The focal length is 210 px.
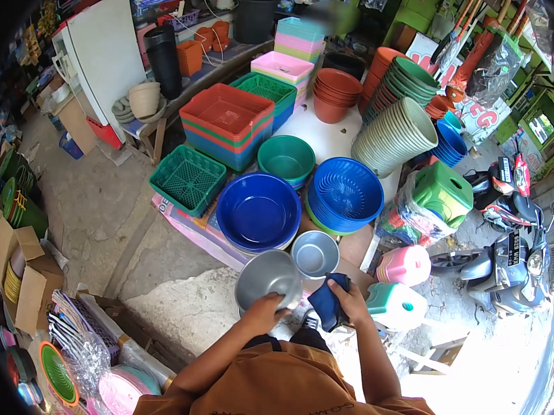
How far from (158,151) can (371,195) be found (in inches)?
57.49

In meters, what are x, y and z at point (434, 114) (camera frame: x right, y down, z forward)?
(0.945, -0.578, 0.940)

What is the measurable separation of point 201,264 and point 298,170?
870 millimetres

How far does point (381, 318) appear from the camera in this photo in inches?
30.04

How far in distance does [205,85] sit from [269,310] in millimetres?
1722

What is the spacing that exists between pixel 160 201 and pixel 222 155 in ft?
1.394

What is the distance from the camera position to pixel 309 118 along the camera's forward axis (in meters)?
1.358

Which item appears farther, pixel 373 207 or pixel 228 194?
pixel 373 207

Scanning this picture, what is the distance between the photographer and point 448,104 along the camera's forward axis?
1173 mm

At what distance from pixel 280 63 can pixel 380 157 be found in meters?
0.937

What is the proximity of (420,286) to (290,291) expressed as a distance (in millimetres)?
1564

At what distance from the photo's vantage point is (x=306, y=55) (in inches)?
43.92

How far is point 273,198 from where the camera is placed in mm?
845

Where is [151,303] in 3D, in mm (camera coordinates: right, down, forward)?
(-850, 632, 1144)

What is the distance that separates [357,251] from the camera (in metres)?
1.009

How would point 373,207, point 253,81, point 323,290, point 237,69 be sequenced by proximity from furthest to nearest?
point 237,69 → point 253,81 → point 373,207 → point 323,290

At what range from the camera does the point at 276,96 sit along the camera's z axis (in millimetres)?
1141

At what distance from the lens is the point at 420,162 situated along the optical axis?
1068 millimetres

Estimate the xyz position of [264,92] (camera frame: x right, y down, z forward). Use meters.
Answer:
(-0.087, -0.689, 1.146)

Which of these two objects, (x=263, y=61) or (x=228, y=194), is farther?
(x=263, y=61)

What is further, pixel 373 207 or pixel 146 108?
pixel 146 108

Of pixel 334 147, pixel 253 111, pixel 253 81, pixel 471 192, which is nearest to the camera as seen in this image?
pixel 471 192

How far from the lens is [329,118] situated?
1.315 metres
